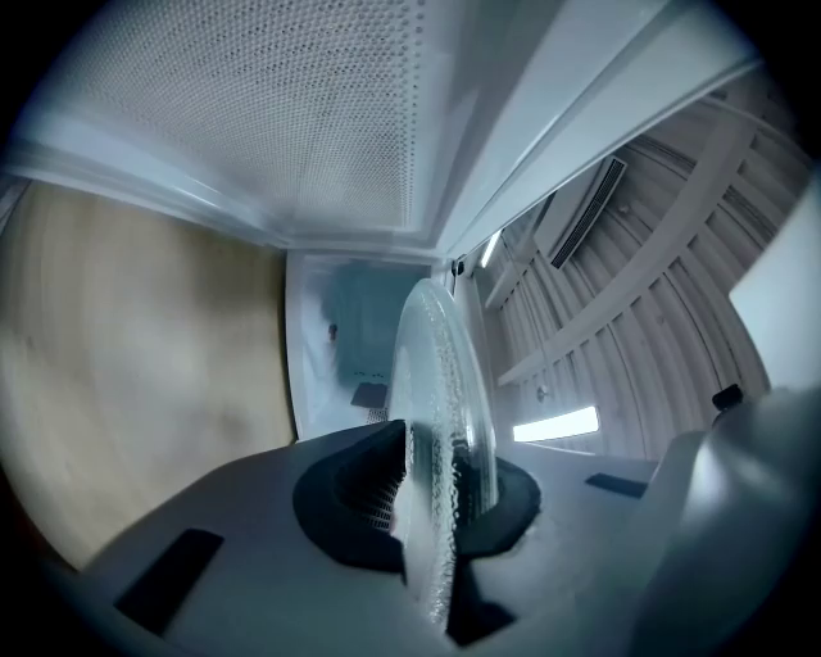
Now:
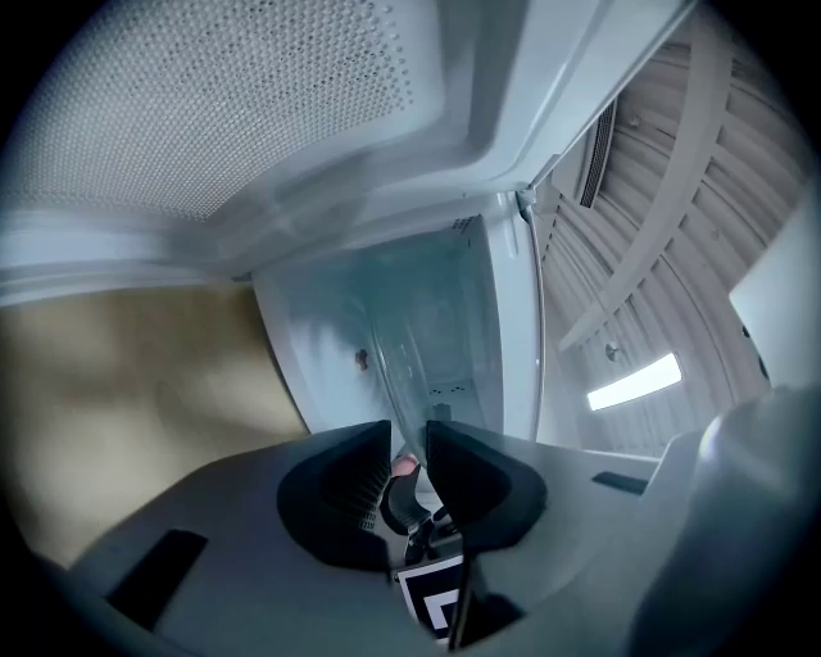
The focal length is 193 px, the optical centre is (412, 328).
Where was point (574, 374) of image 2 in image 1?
[505, 406]
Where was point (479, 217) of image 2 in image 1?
[429, 266]
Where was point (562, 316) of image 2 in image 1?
[508, 355]
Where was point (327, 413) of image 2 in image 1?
[305, 357]
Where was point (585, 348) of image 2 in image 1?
[522, 387]
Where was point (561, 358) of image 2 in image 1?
[497, 391]
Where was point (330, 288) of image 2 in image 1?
[328, 274]
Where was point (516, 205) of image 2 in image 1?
[451, 266]
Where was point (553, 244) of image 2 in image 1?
[518, 290]
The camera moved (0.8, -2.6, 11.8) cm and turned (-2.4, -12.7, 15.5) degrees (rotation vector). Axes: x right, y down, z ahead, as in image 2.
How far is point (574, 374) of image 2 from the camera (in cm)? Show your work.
In image 1: (505, 406)
Lens distortion: too large to triangulate
Depth by eye: about 242.6 cm
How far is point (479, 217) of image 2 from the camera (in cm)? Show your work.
In image 1: (429, 266)
Lens distortion: too large to triangulate
Depth by eye: about 11.9 cm
